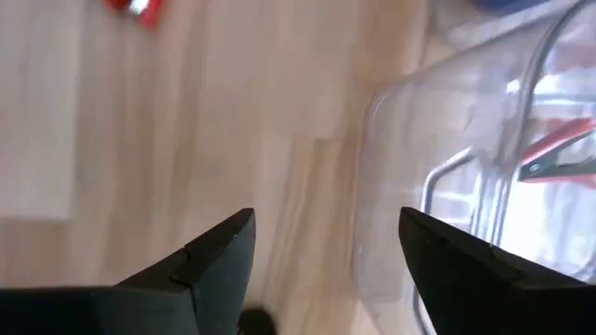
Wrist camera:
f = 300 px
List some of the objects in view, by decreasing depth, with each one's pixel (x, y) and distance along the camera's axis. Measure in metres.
- red object: [565, 131], 0.229 m
- red handled pliers: [539, 161], 0.227 m
- clear plastic bin: [494, 140], 0.212 m

